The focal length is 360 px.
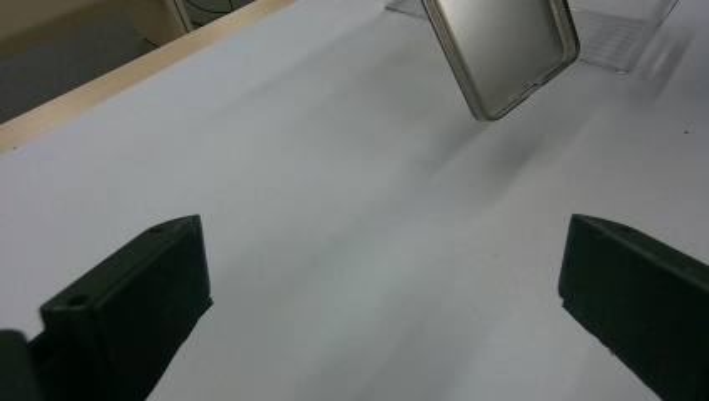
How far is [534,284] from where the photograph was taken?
18.9cm

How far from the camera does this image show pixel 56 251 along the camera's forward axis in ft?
0.741

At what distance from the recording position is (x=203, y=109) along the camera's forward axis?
313 millimetres

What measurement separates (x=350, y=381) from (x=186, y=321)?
0.365ft

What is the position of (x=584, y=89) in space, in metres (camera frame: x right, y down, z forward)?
(0.190, -0.091, 0.294)

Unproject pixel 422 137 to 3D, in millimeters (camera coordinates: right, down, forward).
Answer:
(51, -46, 269)

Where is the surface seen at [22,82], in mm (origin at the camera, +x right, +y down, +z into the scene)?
(-1566, -557, 1706)

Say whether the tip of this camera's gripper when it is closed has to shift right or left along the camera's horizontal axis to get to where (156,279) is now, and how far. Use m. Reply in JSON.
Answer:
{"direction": "left", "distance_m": 0.048}

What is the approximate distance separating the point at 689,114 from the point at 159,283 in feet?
1.169

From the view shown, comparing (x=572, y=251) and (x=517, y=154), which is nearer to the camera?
(x=572, y=251)

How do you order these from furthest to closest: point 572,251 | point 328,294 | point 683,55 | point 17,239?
point 683,55 > point 17,239 > point 328,294 > point 572,251

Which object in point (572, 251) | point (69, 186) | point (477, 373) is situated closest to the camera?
point (572, 251)

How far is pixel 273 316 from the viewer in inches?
7.41

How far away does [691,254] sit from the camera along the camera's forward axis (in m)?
0.193

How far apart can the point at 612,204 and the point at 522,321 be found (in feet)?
0.337

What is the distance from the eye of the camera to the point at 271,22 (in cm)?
41.2

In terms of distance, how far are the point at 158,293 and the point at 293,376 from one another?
120 millimetres

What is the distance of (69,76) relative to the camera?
1.733 metres

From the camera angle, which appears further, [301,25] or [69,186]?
[301,25]

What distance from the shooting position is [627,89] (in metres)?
0.290

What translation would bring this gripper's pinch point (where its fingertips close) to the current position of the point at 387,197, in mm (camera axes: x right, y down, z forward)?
(11, -8, 122)

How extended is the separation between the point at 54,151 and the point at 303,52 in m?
0.233

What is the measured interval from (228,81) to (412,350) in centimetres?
28.8

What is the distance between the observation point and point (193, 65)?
362mm

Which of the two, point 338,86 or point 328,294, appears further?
point 338,86

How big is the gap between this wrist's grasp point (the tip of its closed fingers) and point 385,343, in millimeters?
89

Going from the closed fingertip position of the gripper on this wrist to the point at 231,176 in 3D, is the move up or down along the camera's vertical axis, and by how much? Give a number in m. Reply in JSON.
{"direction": "up", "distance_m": 0.024}
